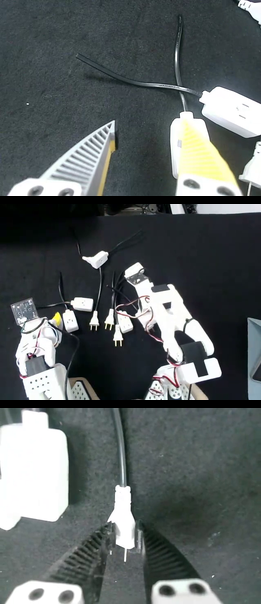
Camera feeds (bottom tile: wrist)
With point <22, 440> set to zero depth, the white two-prong plug @ <124, 518> sits at 31 millimetres.
The distance between the lens and the white outlet socket @ <35, 469> is 92 millimetres.
Looking through the camera, point <147, 545> is about 102 millimetres away.
